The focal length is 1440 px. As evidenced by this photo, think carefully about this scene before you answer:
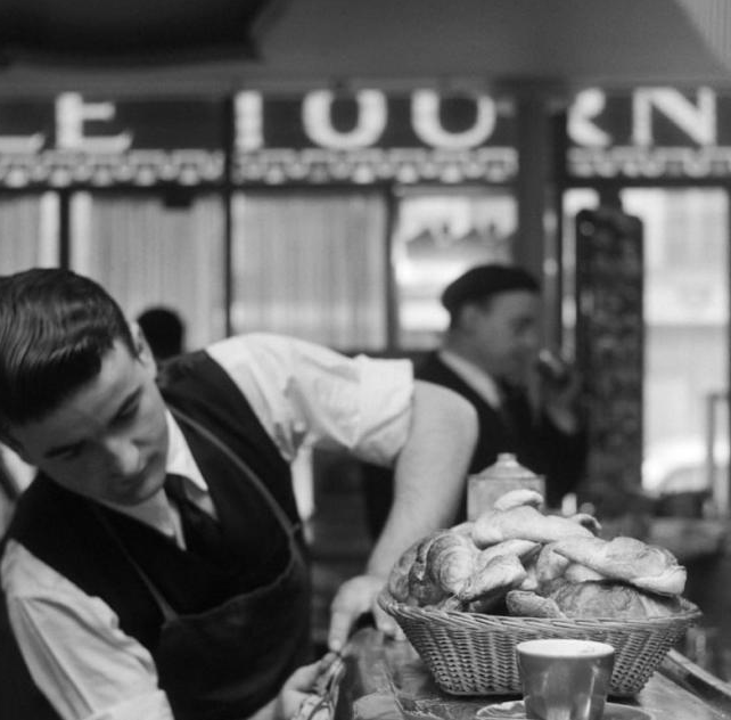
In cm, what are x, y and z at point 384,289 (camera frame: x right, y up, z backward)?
(11, 42, -867)

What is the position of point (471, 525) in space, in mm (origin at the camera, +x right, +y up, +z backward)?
(114, -177, -1525)

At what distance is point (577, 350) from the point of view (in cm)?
801

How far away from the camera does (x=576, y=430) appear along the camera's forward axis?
5568mm

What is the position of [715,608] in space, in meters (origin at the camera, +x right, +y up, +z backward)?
(1.04, -0.74, -4.20)

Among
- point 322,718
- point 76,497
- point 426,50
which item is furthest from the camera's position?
point 426,50

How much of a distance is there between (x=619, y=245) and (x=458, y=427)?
5.90 metres

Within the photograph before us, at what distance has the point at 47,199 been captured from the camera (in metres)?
8.74

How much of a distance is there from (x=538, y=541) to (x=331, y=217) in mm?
7357

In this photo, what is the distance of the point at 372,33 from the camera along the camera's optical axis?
7313 mm

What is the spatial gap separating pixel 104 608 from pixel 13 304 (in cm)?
45

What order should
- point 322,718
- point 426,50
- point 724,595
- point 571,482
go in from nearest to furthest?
point 322,718, point 724,595, point 571,482, point 426,50

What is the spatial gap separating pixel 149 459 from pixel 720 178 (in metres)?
7.07

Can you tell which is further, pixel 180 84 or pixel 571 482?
pixel 180 84

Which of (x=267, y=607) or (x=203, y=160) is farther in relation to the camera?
(x=203, y=160)

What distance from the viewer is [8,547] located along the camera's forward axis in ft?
6.67

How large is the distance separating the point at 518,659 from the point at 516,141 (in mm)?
7451

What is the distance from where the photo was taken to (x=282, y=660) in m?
2.25

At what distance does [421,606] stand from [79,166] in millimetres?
7657

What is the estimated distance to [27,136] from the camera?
8756 mm

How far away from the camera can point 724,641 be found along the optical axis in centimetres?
407

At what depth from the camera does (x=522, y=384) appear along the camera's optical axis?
520cm
